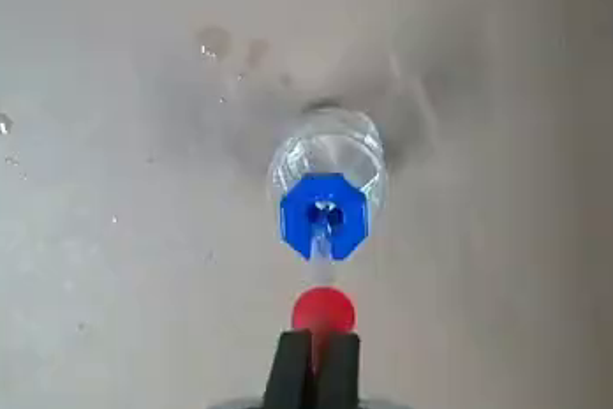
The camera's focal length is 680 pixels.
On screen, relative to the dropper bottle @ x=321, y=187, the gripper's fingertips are lower.
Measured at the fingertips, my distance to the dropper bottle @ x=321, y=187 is 0.117 m.
